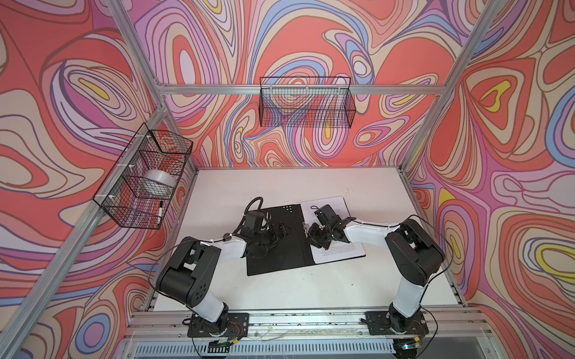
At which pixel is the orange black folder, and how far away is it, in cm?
(295, 251), 91.6 cm
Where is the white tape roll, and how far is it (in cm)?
(157, 183), 70.9 cm
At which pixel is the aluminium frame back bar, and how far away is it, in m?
(337, 89), 0.904 m
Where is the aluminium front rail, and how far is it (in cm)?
(143, 324), 75.7 cm
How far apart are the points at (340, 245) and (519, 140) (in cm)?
66.4
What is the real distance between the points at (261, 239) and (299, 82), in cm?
66.6
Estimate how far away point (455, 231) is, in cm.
89.5
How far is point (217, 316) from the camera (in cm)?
63.1
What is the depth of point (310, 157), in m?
1.238
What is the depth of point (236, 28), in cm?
78.2
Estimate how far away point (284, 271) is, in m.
0.877
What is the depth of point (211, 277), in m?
0.498
